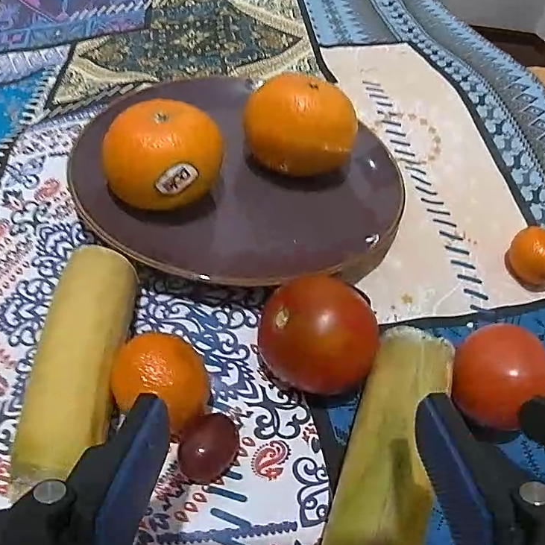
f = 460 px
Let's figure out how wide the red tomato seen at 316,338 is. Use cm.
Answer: roughly 4.6 centimeters
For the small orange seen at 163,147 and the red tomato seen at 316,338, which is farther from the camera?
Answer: The small orange lies farther out.
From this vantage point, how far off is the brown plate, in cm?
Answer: Roughly 24.3 centimeters.
